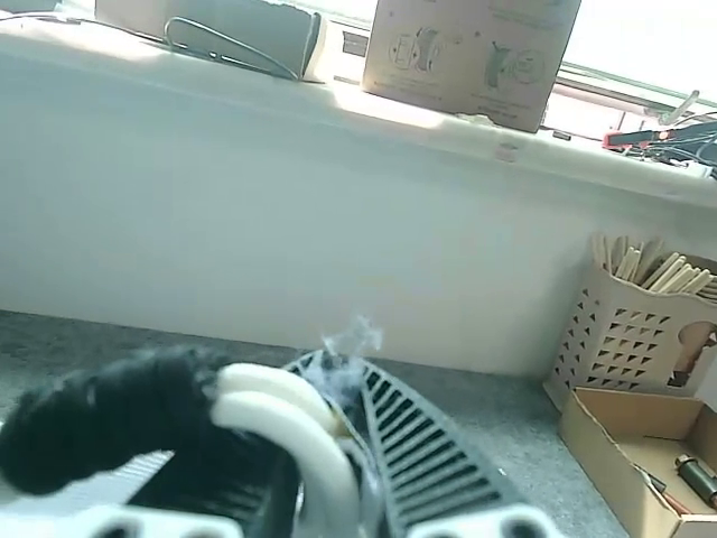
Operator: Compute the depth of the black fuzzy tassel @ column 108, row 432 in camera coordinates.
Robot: 85 millimetres
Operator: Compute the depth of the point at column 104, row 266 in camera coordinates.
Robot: 488 millimetres
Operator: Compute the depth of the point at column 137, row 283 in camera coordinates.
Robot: 498 millimetres
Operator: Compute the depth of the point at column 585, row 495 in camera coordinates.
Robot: 426 millimetres
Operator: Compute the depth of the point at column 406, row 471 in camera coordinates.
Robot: 90 millimetres
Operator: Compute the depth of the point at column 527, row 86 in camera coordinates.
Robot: 458 millimetres
